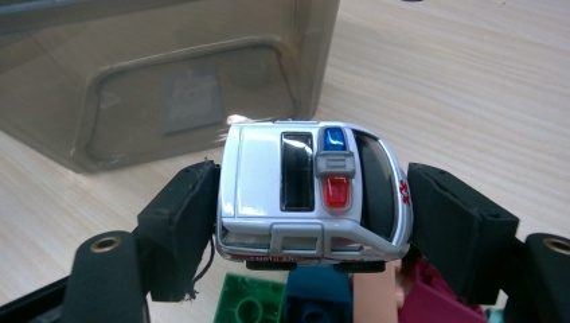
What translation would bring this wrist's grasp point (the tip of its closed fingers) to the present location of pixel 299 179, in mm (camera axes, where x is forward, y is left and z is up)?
(-31, 5, 1)

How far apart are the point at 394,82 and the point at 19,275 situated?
0.304 metres

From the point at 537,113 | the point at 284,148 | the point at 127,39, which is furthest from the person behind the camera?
the point at 537,113

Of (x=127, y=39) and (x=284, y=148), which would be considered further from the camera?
(x=127, y=39)

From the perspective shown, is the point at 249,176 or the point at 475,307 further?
the point at 475,307

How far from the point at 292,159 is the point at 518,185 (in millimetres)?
193

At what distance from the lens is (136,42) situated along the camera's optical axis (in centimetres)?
13.0

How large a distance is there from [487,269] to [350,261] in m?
0.033

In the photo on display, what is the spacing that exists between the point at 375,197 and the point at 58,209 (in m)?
0.221

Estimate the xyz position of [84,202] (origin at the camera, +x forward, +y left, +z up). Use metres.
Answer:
(0.205, 0.142, -0.029)

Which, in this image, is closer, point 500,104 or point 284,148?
point 284,148

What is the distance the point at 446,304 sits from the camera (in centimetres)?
13.3

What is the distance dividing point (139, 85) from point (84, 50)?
3.3 cm

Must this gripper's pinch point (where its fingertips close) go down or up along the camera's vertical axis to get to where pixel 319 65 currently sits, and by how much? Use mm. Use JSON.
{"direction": "up", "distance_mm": 69}

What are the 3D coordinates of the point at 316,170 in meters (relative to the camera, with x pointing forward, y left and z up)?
(0.077, -0.008, -0.002)

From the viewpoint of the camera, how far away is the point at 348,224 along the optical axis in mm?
75

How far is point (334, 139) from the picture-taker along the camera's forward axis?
83 mm

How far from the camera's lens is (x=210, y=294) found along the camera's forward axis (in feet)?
0.554

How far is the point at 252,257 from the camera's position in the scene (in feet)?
0.266

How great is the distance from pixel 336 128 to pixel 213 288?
0.132 metres

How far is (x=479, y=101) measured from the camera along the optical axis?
0.238 metres

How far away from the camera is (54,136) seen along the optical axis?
6.77 inches

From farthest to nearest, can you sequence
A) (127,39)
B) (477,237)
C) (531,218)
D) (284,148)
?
(531,218)
(127,39)
(284,148)
(477,237)

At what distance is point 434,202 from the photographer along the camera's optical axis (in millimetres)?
76

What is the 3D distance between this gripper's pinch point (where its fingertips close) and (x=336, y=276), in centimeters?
6.7

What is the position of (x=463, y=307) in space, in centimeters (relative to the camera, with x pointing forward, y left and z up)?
(13.1, -8.1, -6.6)

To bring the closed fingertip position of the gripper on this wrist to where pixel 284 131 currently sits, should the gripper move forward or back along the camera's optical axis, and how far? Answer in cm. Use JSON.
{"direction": "back", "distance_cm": 2.4}
